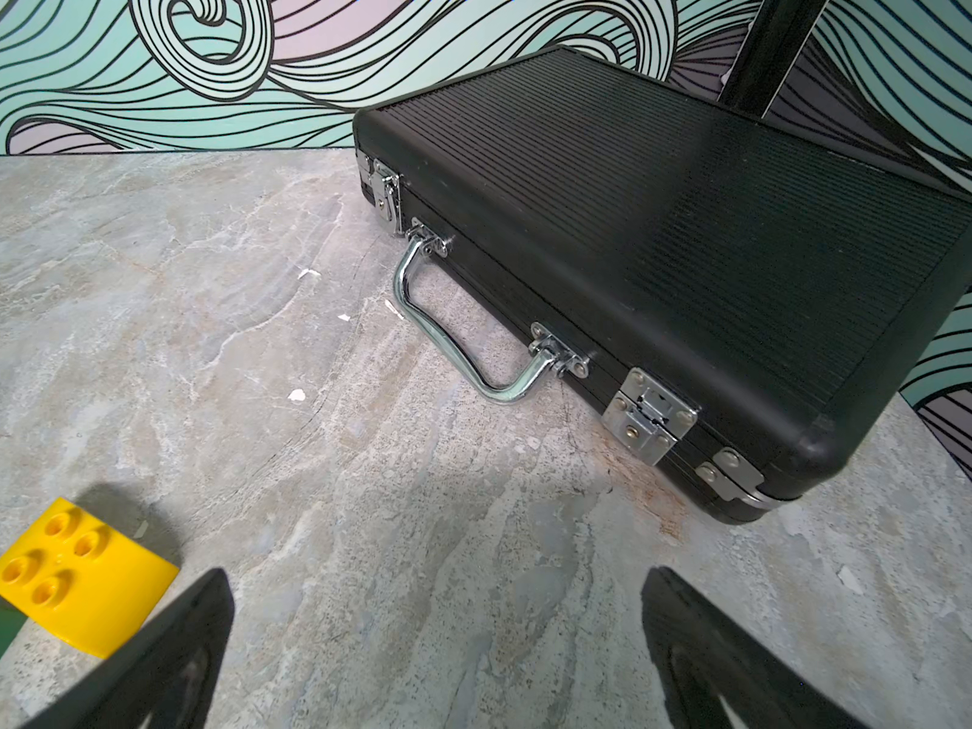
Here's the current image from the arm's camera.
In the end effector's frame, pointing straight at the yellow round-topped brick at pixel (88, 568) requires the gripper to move down.
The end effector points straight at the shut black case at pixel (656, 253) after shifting 0.104 m right and 0.044 m up.
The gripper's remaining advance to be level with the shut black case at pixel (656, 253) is 0.130 m.
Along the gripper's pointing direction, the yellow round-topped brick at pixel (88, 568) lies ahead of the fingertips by 0.040 m.
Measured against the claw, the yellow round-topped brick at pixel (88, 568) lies left.
